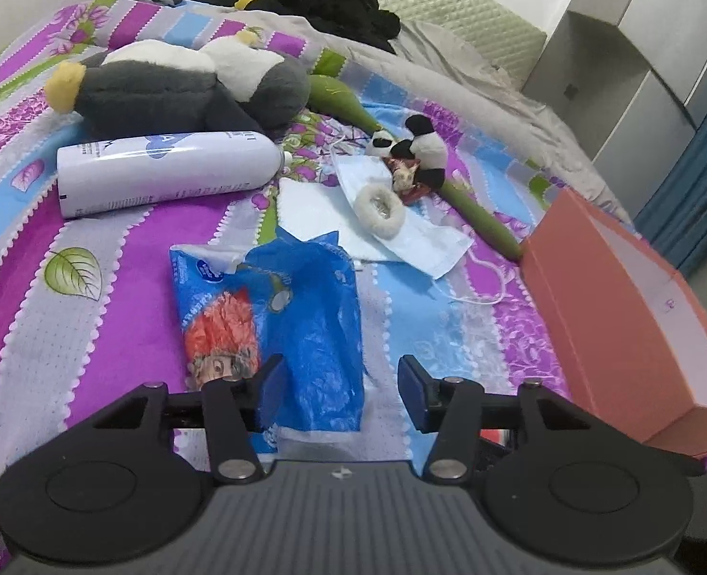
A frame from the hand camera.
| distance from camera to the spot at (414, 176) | 16.6in |
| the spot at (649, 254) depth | 16.7in |
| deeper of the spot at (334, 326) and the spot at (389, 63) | the spot at (389, 63) |
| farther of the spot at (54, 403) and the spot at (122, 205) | the spot at (122, 205) |
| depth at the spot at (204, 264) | 8.1in |
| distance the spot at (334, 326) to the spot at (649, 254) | 21.5in |
